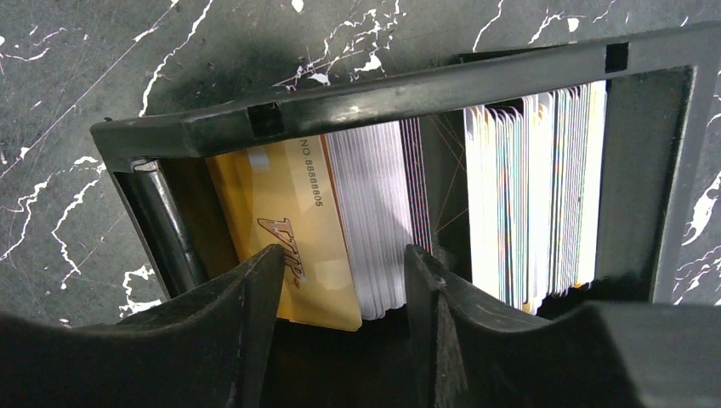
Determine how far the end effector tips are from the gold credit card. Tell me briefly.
I estimate 4.2 centimeters.

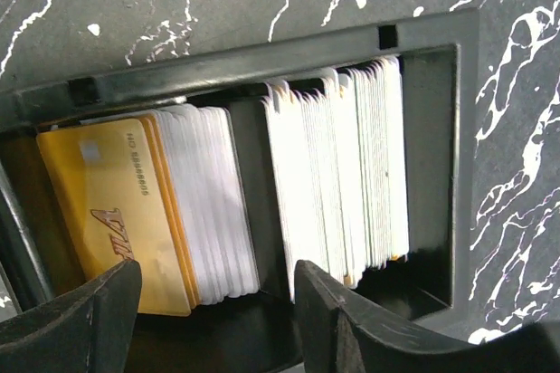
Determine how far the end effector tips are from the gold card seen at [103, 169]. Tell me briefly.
I estimate 5.7 centimeters.

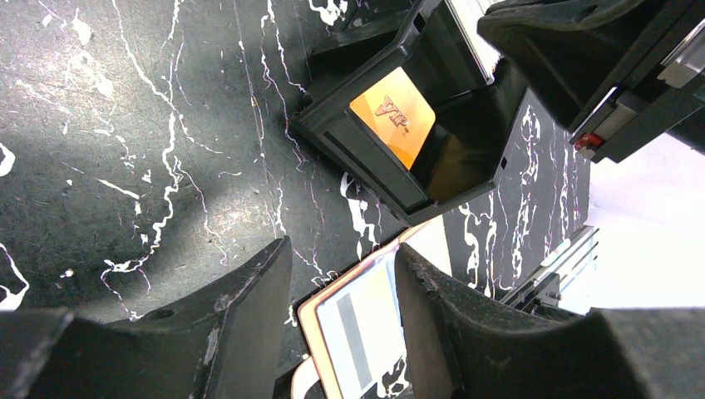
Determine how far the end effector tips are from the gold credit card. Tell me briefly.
I estimate 11.9 centimeters.

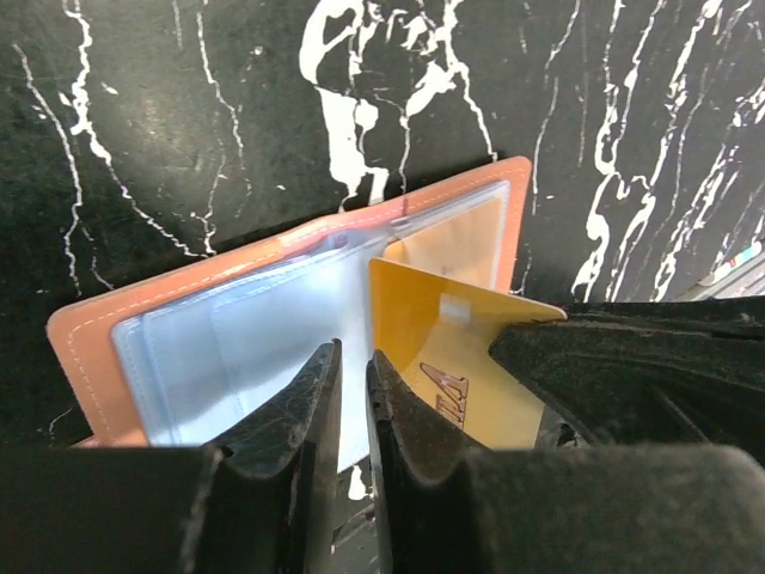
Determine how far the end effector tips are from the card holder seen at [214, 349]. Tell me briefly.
I estimate 3.8 centimeters.

